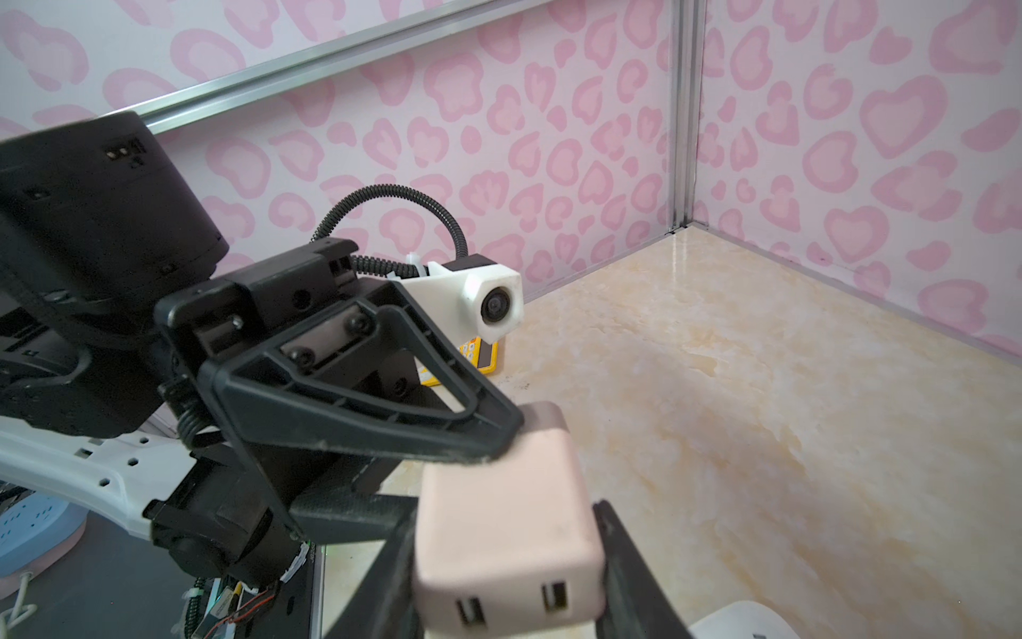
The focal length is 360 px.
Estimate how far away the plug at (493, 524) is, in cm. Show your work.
Actual size: about 3.8 cm
Opposite edges: (415, 538), (590, 507)
Size in pixels = sqrt((590 - 415)^2 + (538 - 507)^2) = 178 px
Distance = focal length * actual size / size in pixels = 360 * 3.8 / 178 = 7.7 cm
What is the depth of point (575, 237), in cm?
70.6
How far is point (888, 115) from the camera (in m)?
0.40
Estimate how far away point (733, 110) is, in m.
0.57
